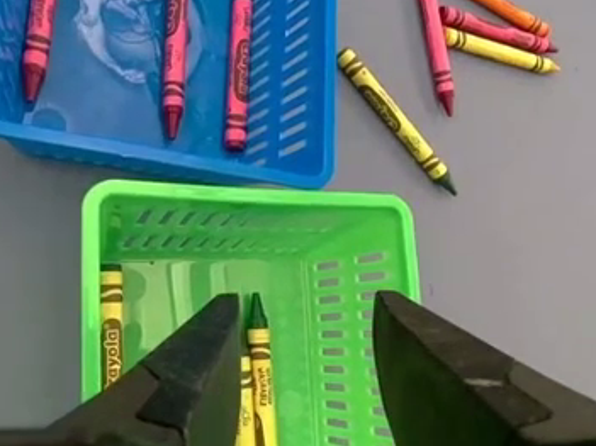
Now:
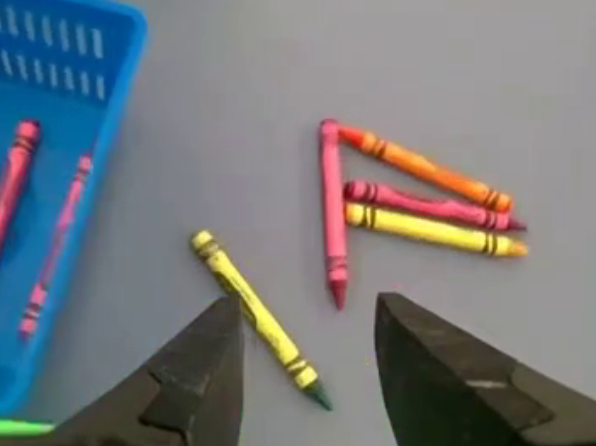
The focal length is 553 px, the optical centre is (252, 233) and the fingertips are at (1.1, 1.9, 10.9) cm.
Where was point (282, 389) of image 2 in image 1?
[420, 181]
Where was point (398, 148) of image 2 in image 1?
out of view
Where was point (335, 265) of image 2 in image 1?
[443, 78]
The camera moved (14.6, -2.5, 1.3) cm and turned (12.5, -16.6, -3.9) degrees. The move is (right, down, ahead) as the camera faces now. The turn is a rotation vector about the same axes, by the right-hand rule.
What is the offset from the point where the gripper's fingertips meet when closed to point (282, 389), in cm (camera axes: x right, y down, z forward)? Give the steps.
Same point in image 1: (420, 181)
Lens distortion: small
Corrected for the turn = (420, 181) rotated by (-12.5, 16.6, 3.9) degrees = (620, 324)
Shift in x = 620 - 282 = 338 px
Pixels from centre = 620 - 252 = 368 px
Depth = (focal length * move right - pixels from centre * move ahead) / shift = (553 * 14.6 - 368 * 1.3) / 338 = (8073.8 - 478.4) / 338 = 7595.4 / 338 = 22.5 cm
Right of the camera = (x - centre x) * depth / focal length = (282 - 252) * 22.5 / 553 = 1.2 cm
Down from the camera = (y - centre y) * depth / focal length = (389 - 233) * 22.5 / 553 = 6.3 cm
Offset = (right, down, depth) - fingertips = (1.2, 6.3, 22.5) - (1.1, 1.9, 10.9) = (0.1, 4.4, 11.6) cm
If I closed now, would that point be between the fingertips? no
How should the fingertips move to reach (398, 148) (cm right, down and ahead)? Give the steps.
Same point in image 1: out of view, so can't triangulate
Estimated depth ~ 26.5 cm
Right of the camera = (x - centre x) * depth / focal length = (398 - 252) * 26.5 / 553 = 7.0 cm
Down from the camera = (y - centre y) * depth / focal length = (148 - 233) * 26.5 / 553 = -4.1 cm
Offset = (right, down, depth) - fingertips = (7.0, -4.1, 26.5) - (1.1, 1.9, 10.9) = (5.9, -6.0, 15.6) cm
If I closed now, would that point be between the fingertips? no
